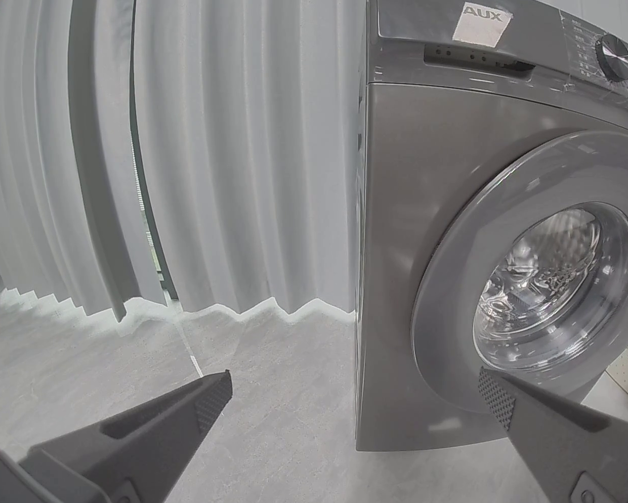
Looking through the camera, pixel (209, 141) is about 29.3 inches away.
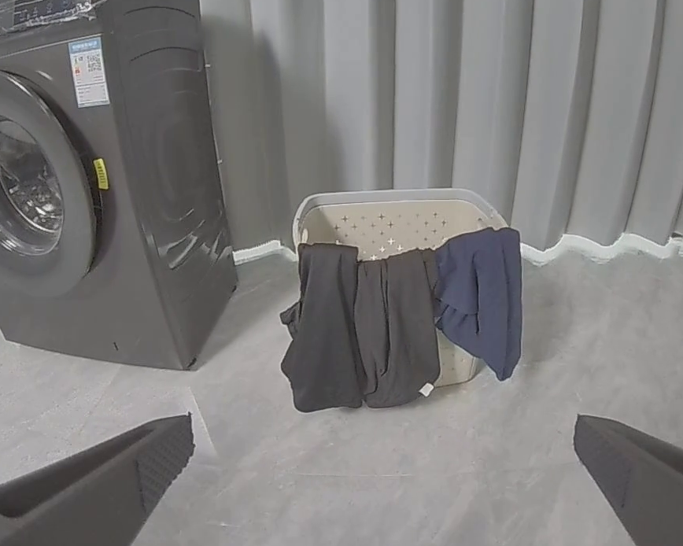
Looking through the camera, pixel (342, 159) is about 46.4 inches away.
